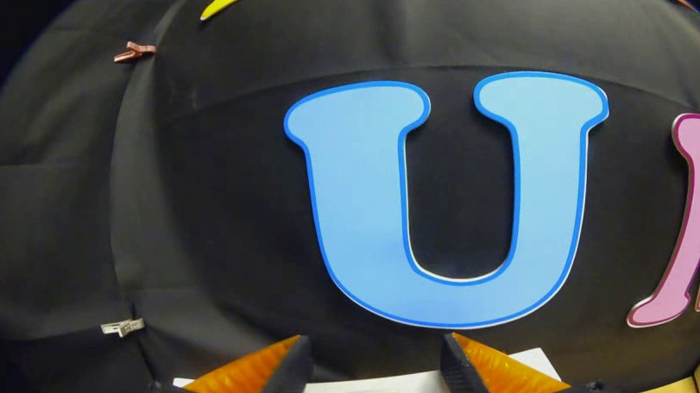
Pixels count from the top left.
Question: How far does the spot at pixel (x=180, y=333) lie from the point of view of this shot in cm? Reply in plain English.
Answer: About 47.8 centimetres.

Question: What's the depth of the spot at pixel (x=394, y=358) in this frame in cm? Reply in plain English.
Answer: Somewhere near 36.6 centimetres.

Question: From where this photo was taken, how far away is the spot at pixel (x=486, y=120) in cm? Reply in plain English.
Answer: 23.9 centimetres from the camera.

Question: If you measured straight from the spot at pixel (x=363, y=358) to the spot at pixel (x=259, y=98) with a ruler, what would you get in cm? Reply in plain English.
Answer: I get 48.8 centimetres.

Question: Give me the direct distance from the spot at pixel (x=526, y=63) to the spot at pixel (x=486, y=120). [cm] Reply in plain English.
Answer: About 8.8 centimetres apart.

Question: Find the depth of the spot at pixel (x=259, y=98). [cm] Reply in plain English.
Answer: Roughly 34.5 centimetres from the viewpoint.

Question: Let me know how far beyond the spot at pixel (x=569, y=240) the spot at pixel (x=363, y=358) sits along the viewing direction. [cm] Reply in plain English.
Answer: It's 17.4 centimetres deeper.

